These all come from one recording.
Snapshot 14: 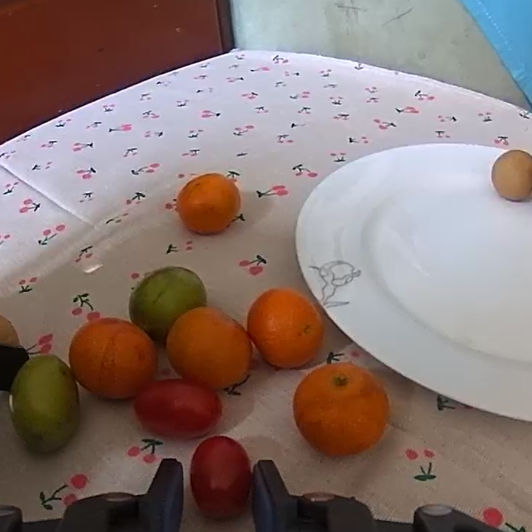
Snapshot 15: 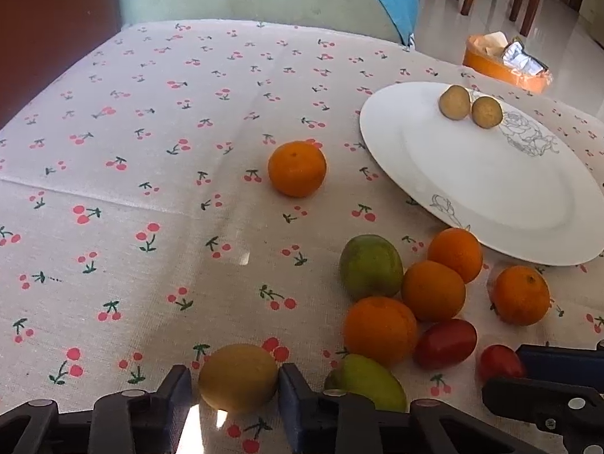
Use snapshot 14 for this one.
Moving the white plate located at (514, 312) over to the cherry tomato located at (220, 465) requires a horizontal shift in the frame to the left.
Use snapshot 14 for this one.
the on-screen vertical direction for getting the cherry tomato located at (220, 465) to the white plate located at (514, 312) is up
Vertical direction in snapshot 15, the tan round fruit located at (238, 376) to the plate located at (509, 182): up.
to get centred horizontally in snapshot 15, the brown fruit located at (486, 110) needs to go left.
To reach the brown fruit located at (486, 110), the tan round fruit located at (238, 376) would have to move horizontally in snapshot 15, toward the right.
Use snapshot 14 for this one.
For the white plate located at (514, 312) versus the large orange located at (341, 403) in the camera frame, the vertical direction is up.
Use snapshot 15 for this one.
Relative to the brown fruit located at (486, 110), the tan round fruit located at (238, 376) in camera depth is closer.
